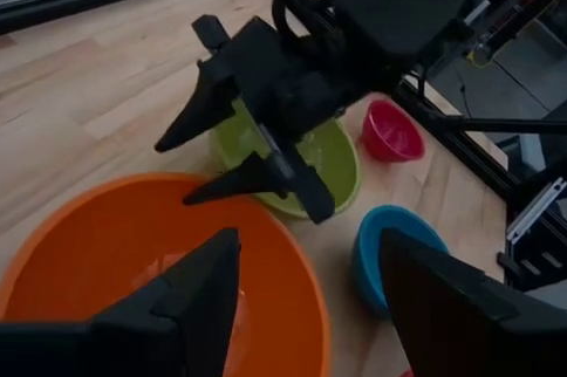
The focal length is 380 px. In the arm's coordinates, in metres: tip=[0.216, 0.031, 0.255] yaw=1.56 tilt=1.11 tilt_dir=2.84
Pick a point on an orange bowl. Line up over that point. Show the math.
Orange bowl: at (121, 232)
Spot straight below the gripper: below the image
Error right in the image ≈ -0.038 m
Error up in the image ≈ 0.100 m
Image right, in the arm's axes = (cos(yaw), sin(yaw)) = (cos(1.56), sin(1.56)) = (0.011, 1.000)
Image up, in the arm's axes = (-sin(yaw), cos(yaw)) = (-1.000, 0.011)
Move = error right × image right + error up × image up = -0.038 × (0.011, 1.000) + 0.100 × (-1.000, 0.011) = (-0.100, -0.037) m
New position = tip + move = (0.216, 0.031) + (-0.100, -0.037) = (0.116, -0.006) m
Distance to move = √((-0.100)² + (-0.037)²) = 0.107 m
Lined up before moving (within 0.02 m)? 0.107 ≥ 0.02, so no
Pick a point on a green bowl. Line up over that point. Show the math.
Green bowl: at (327, 146)
Spot straight below the gripper: below the image
Error right in the image ≈ 0.172 m
Error up in the image ≈ 0.291 m
Image right, in the arm's axes = (cos(yaw), sin(yaw)) = (cos(1.56), sin(1.56)) = (0.011, 1.000)
Image up, in the arm's axes = (-sin(yaw), cos(yaw)) = (-1.000, 0.011)
Move = error right × image right + error up × image up = 0.172 × (0.011, 1.000) + 0.291 × (-1.000, 0.011) = (-0.289, 0.175) m
New position = tip + move = (0.216, 0.031) + (-0.289, 0.175) = (-0.073, 0.206) m
Distance to move = √((-0.289)² + 0.175²) = 0.338 m
Lined up before moving (within 0.02 m)? 0.338 ≥ 0.02, so no
